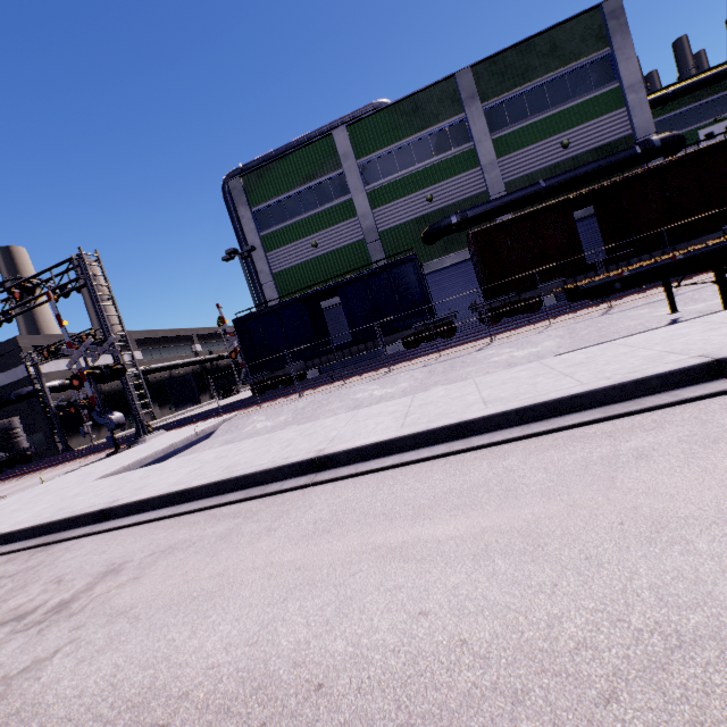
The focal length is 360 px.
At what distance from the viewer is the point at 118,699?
226 centimetres

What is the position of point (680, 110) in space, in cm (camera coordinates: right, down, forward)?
(2839, -2260, 3250)

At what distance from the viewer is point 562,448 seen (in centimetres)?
373

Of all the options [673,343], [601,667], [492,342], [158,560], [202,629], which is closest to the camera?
[601,667]

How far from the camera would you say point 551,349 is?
10.5 metres

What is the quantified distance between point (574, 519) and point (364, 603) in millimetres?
1579

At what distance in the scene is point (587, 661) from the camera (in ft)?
5.30

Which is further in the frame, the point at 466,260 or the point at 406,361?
the point at 466,260

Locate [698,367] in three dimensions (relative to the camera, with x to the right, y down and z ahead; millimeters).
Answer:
(3793, 45, 4121)

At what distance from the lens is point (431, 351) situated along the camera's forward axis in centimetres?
1541

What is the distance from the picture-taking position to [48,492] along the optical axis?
10.5 meters

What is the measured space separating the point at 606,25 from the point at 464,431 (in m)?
27.1

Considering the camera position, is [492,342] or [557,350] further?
[492,342]

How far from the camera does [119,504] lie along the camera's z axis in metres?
6.17

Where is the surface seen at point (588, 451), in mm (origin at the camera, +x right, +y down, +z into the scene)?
(2164, 845, 3488)

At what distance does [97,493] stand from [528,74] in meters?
28.0

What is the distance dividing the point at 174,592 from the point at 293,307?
58.8ft

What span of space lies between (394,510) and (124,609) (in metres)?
2.61

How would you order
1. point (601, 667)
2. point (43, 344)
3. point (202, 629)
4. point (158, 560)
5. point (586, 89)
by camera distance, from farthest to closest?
point (43, 344) > point (586, 89) > point (158, 560) > point (202, 629) > point (601, 667)

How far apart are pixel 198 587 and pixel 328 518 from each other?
4.29ft

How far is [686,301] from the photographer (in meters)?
10.9

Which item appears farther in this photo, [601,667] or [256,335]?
[256,335]

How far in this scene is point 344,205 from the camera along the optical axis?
24.1m
